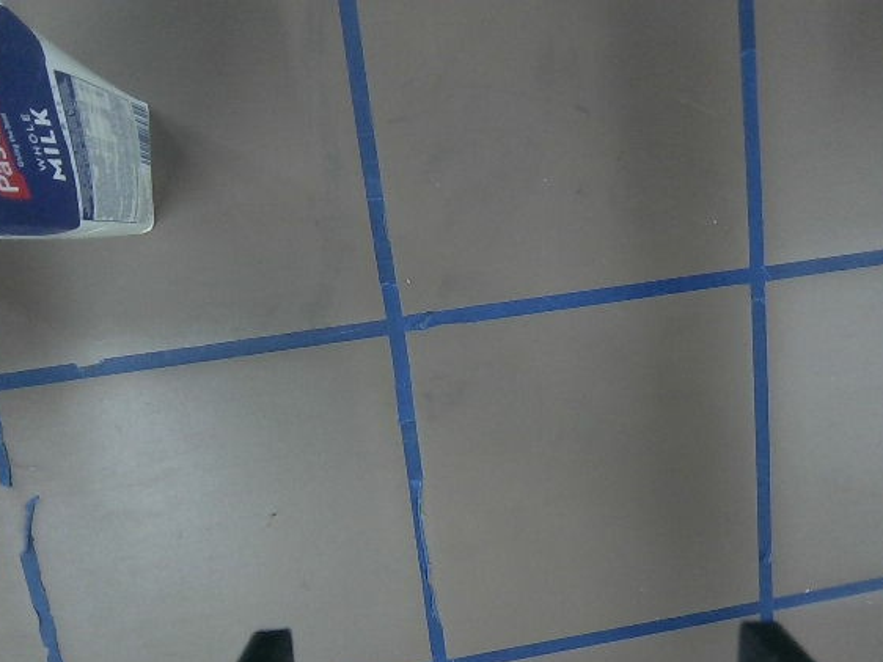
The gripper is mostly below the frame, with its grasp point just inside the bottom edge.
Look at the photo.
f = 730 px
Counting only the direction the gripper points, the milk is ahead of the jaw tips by 15.4 cm.
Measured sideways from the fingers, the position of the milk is 17.6 cm left.
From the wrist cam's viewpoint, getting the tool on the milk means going up.
